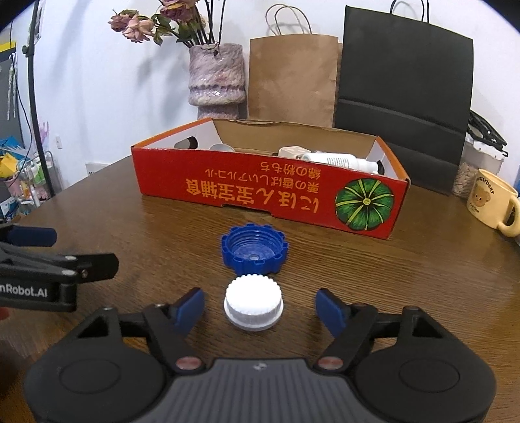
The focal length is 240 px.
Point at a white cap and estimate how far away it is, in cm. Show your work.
Position in the image: (253, 303)
Edge pixels: (224, 302), (282, 302)
Span in the image = 282 - 224 = 58 px
True span: about 3.8 cm
Depth = focal length * true span / span in the image = 240 * 3.8 / 58 = 15.7 cm
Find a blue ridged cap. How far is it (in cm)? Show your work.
Position in the image: (253, 249)
Edge pixels: (221, 250), (288, 247)
Span in the image = sqrt((288 - 221)^2 + (250 - 247)^2) = 67 px
True span: about 5.2 cm
Depth = focal length * true span / span in the image = 240 * 5.2 / 67 = 18.6 cm
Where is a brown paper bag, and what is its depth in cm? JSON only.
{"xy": [293, 71], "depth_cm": 41.0}
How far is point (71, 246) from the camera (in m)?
0.21
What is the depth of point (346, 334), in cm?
7.1
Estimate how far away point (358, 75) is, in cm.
33.1
